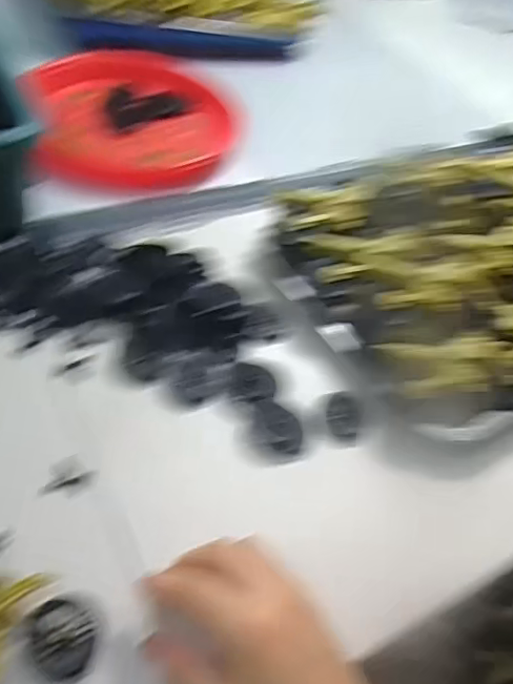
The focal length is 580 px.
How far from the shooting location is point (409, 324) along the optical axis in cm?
44.3

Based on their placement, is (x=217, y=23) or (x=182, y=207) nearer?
(x=182, y=207)

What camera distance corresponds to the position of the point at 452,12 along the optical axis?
1.147 m

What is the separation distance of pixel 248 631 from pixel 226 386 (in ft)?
0.637

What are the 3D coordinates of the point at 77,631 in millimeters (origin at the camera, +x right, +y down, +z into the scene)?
(-92, 149, 301)

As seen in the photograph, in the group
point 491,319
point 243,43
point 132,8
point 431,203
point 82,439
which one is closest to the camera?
point 82,439

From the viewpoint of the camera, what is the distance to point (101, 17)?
72.4 cm

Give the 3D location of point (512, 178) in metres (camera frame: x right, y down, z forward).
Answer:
(0.263, -0.168, 0.597)

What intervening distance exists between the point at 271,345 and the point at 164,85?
1.288 feet

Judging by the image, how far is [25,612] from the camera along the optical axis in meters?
0.301

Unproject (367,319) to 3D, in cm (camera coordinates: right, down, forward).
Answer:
(9.0, -1.8, 47.4)

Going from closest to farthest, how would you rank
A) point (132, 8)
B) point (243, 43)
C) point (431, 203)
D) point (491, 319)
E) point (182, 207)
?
point (491, 319)
point (431, 203)
point (182, 207)
point (132, 8)
point (243, 43)

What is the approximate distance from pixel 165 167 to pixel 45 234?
0.569ft

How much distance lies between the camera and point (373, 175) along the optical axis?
529 mm

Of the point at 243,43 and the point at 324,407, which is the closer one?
the point at 324,407

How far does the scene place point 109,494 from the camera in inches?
14.54

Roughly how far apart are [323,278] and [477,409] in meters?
0.152

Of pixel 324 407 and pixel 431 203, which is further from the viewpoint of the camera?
pixel 431 203

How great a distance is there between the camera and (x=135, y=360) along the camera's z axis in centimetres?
43.1

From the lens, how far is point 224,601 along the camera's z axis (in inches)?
10.83

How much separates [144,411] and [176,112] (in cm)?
41.0

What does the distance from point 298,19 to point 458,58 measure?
19.85 inches

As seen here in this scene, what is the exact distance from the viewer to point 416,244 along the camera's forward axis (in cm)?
48.2
